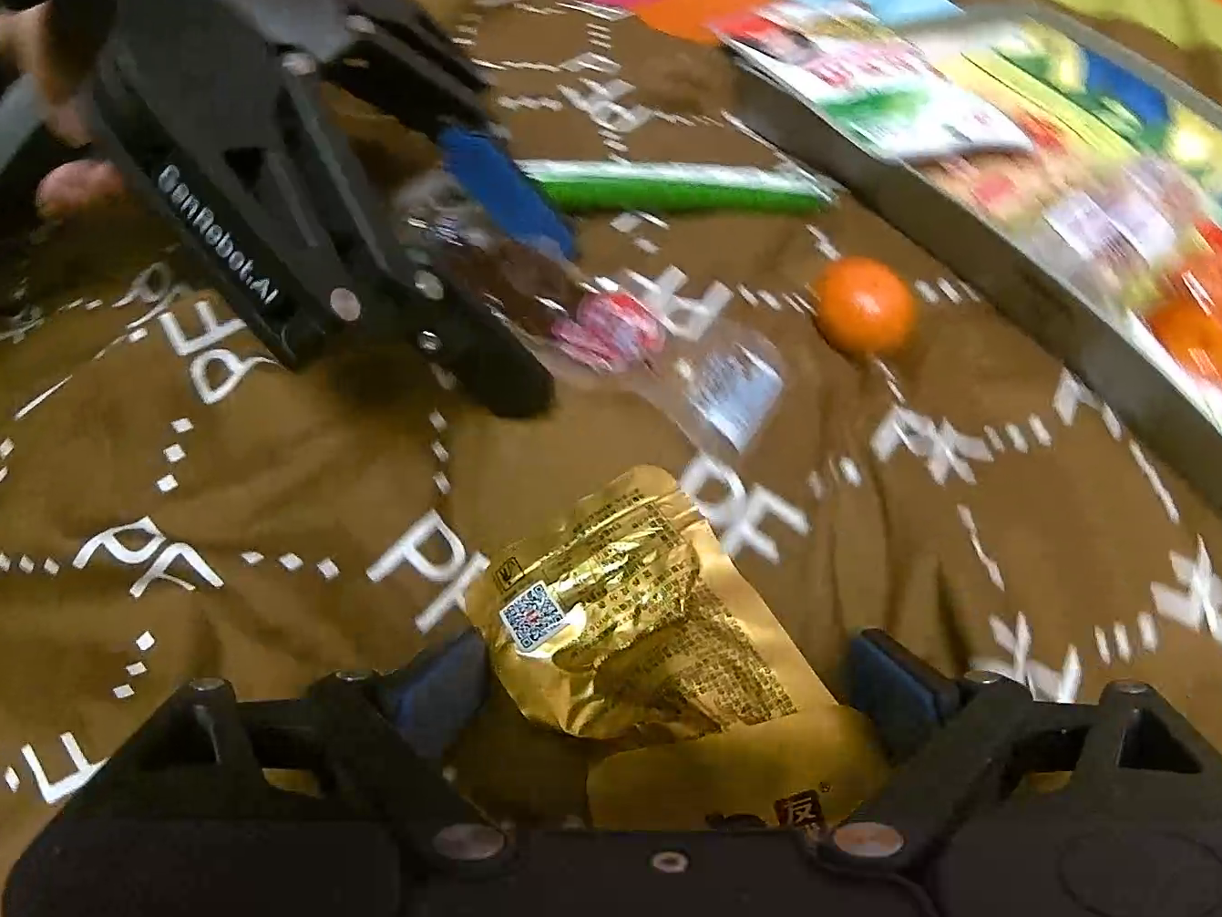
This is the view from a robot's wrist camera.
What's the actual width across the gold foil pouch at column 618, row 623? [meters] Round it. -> Roughly 0.05m
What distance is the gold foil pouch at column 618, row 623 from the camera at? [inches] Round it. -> Roughly 5in
